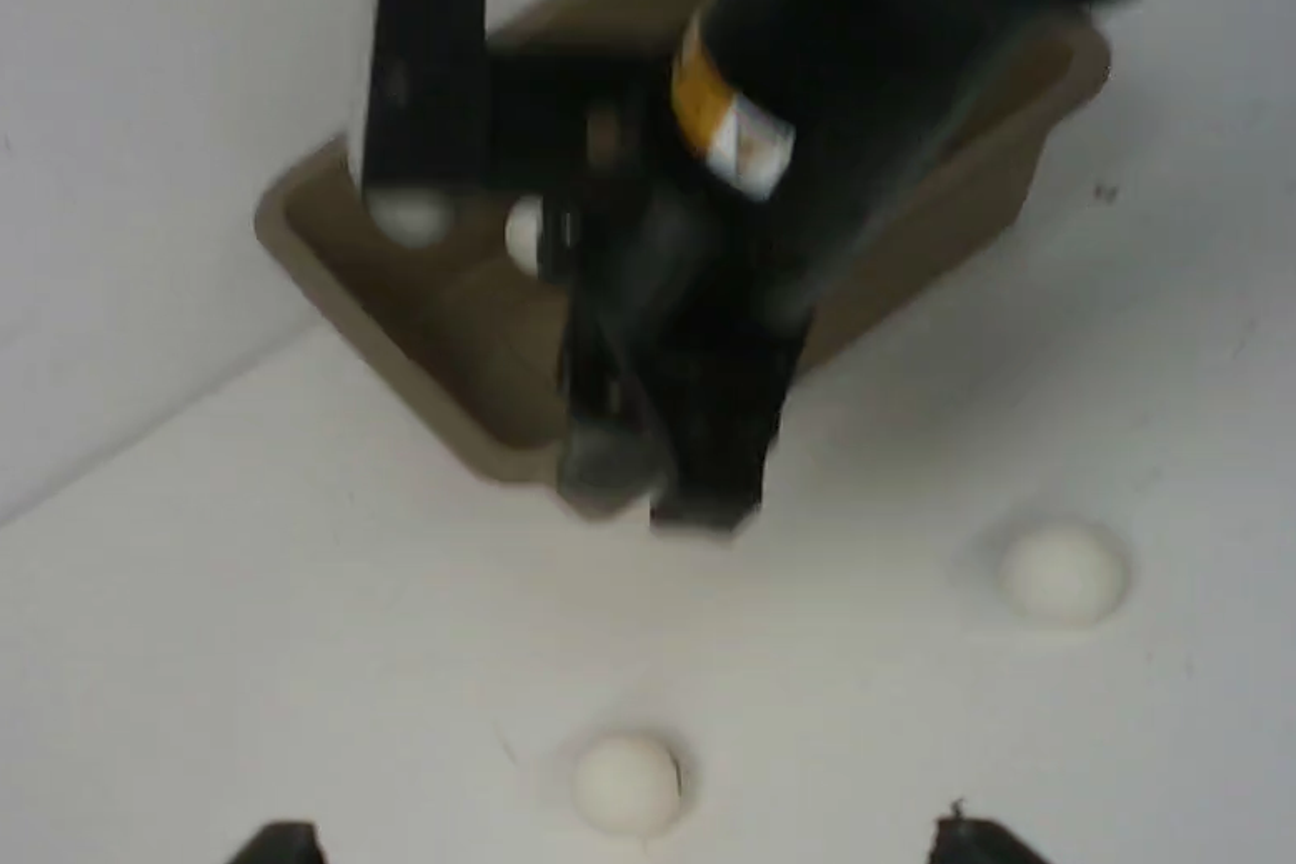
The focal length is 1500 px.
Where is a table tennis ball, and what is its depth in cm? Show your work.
Pixel: (630, 793)
Edges: (572, 786), (682, 786)
Size in pixels = 682 - 572 = 110 px
Physical size: about 4.1 cm
Distance from the camera = focal length * physical size / size in pixels = 1500 * 4.1 / 110 = 55.9 cm
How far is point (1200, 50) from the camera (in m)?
0.70
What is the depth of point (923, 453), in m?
0.61
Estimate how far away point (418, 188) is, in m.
0.32
